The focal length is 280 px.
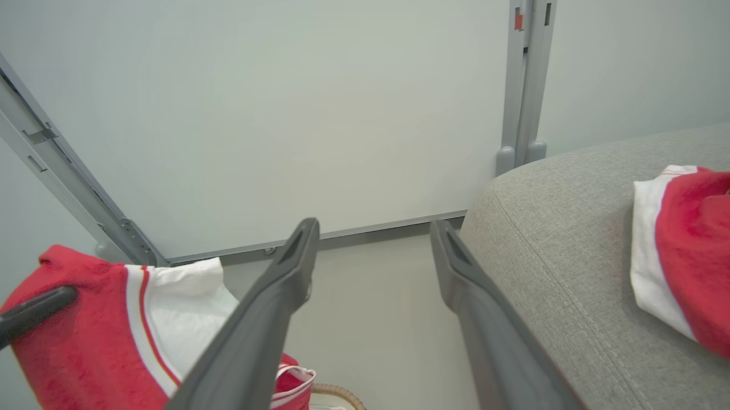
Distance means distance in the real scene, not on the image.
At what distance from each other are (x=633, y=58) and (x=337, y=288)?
0.773 metres

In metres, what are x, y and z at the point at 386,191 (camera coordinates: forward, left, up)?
(0.672, -0.053, 0.033)

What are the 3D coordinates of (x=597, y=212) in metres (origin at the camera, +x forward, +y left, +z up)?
(0.252, -0.214, -0.007)

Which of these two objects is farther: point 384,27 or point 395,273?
point 395,273

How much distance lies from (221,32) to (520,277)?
1.937 feet

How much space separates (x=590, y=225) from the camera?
246 mm

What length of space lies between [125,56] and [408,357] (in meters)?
0.769

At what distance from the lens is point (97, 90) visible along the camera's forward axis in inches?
20.89

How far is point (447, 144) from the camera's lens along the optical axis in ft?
1.991

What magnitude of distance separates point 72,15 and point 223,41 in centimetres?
26.8

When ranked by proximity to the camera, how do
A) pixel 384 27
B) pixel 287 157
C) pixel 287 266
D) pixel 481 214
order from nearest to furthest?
pixel 287 266 < pixel 481 214 < pixel 384 27 < pixel 287 157

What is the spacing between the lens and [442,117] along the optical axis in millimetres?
573

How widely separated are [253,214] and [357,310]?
351 millimetres

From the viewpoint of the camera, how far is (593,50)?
0.499 m

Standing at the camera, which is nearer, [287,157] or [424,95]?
[424,95]

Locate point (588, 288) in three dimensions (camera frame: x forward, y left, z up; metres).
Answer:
(0.211, -0.173, -0.065)

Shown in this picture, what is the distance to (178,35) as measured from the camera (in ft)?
1.580

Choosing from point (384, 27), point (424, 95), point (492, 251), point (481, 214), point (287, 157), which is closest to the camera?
point (492, 251)

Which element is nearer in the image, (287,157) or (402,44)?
(402,44)

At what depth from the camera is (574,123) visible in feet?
1.901

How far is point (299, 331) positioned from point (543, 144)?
2.194 feet

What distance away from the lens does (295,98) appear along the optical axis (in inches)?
21.67

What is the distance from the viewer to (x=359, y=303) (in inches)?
25.09
